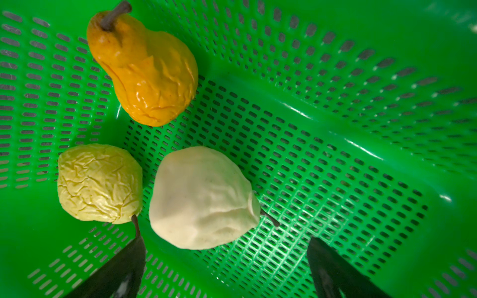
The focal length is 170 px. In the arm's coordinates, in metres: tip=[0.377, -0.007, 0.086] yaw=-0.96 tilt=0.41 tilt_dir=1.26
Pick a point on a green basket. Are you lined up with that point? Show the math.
Green basket: at (335, 101)
Spot straight below the gripper: (239, 222)
Error right in the image ≈ 0.059 m
Error up in the image ≈ 0.077 m
Image right, in the arm's axes = (cos(yaw), sin(yaw)) = (cos(-0.96), sin(-0.96)) = (0.574, -0.819)
Image up, in the arm's axes = (-sin(yaw), cos(yaw)) = (0.819, 0.574)
Move = error right × image right + error up × image up = 0.059 × (0.574, -0.819) + 0.077 × (0.819, 0.574) = (0.097, -0.004) m
Target = tip + move = (0.377, -0.007) + (0.097, -0.004) = (0.474, -0.011) m
Length of the move = √(0.097² + (-0.004)²) = 0.097 m
Lined up (within 0.02 m)? 0.097 ≥ 0.02, so no
